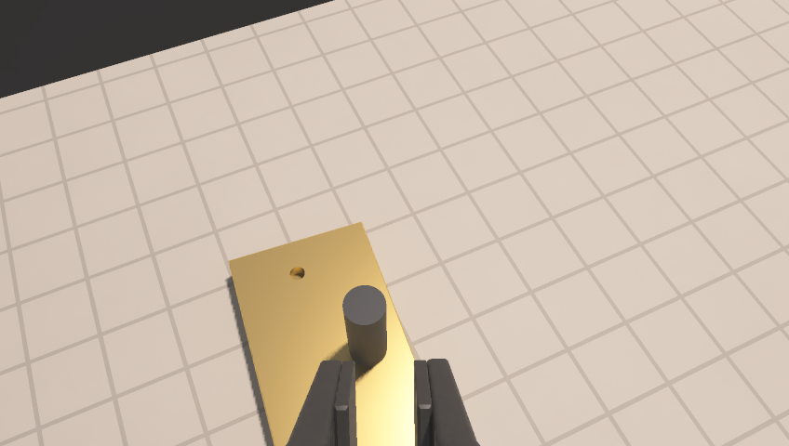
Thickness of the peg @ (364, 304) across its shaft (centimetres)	1.3
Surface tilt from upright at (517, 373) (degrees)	90
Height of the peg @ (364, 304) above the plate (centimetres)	3.6
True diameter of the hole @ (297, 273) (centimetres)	0.6
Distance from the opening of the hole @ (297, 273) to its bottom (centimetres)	0.5
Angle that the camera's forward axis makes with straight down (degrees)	32
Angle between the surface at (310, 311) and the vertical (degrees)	90
